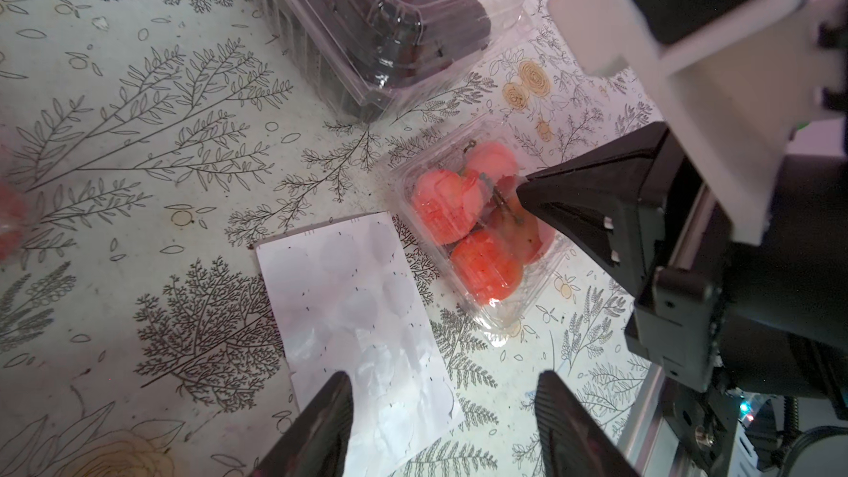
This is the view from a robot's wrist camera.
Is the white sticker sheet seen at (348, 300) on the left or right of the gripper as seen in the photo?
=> left
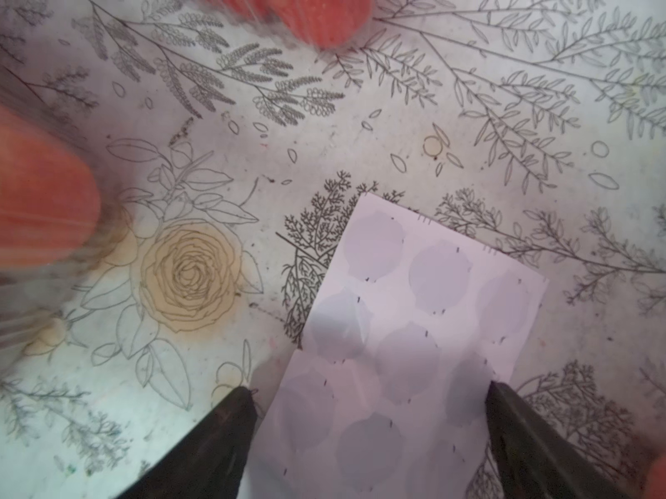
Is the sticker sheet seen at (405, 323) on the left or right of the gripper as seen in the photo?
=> right
